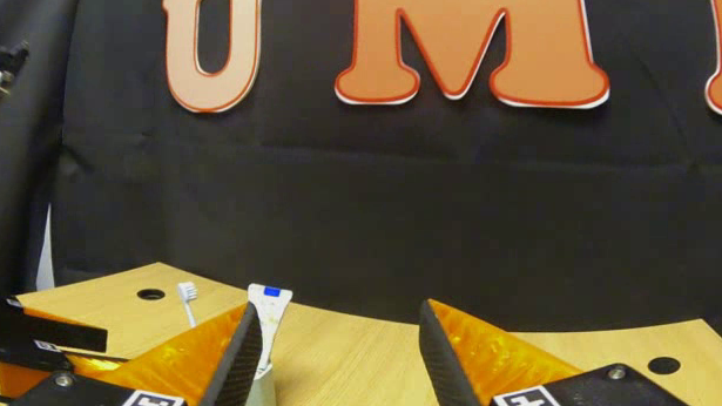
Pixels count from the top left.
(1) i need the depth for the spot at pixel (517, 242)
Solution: About 451 mm.
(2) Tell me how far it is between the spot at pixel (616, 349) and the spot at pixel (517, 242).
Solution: About 249 mm.
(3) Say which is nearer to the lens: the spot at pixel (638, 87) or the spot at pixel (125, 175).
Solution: The spot at pixel (638, 87).
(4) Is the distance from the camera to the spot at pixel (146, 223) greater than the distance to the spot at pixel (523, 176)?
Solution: Yes.
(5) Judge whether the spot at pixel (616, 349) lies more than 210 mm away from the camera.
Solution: Yes.
